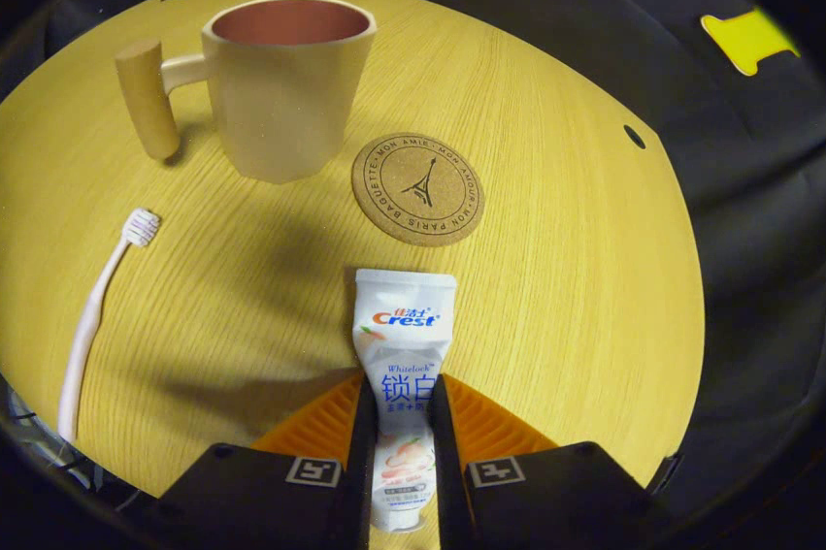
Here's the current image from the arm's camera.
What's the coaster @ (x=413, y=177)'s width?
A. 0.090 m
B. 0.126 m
A
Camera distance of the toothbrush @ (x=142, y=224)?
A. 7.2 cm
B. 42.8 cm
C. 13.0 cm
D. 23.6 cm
C
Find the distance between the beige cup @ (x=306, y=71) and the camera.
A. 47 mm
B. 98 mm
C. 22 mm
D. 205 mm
B
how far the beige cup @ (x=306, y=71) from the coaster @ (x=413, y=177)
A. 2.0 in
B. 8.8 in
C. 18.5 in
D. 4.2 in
D
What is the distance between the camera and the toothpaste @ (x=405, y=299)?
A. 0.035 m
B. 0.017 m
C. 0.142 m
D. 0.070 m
C
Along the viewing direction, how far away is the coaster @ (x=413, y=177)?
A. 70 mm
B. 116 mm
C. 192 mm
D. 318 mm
C
